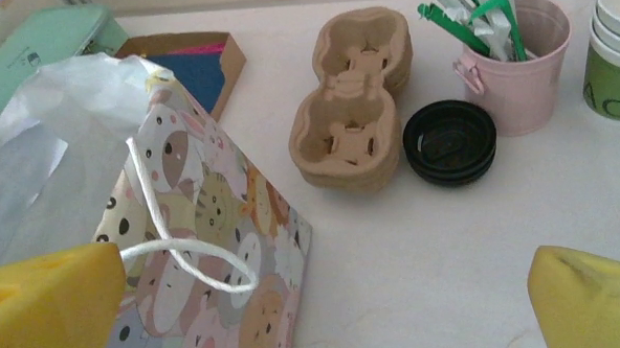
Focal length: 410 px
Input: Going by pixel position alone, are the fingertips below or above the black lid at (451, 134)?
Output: Below.
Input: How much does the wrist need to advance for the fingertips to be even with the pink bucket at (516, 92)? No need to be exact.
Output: 28 cm.
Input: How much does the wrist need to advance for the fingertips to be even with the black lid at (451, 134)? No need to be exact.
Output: 31 cm.
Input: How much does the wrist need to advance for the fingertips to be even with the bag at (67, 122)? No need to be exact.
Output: 19 cm.
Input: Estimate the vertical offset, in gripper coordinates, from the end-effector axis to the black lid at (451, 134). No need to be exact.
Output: Down by 14 cm.
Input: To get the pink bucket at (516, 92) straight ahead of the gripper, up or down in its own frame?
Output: Down.
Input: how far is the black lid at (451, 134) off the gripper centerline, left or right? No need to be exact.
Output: Right by 13 cm.
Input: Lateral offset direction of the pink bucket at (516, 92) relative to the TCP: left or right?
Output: Right.
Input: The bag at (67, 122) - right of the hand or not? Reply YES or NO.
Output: NO.
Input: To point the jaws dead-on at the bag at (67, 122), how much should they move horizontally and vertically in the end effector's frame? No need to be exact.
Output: Left by 19 cm, then down by 6 cm.
